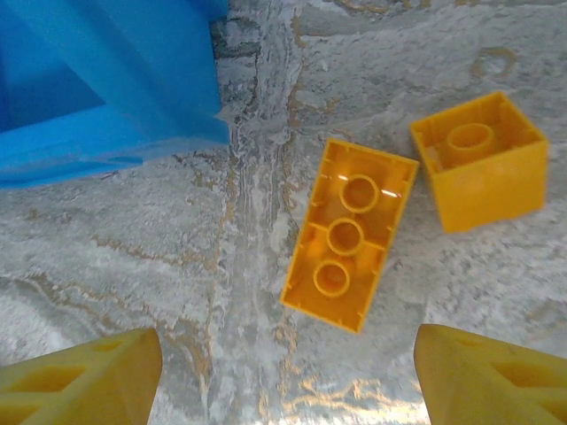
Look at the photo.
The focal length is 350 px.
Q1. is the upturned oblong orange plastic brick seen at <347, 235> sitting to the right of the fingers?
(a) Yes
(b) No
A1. a

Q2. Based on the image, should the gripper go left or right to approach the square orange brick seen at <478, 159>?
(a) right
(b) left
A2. a

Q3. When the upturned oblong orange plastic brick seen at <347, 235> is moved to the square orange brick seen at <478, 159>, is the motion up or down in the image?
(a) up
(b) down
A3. a

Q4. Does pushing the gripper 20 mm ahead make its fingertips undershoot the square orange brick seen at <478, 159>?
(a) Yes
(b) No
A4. a

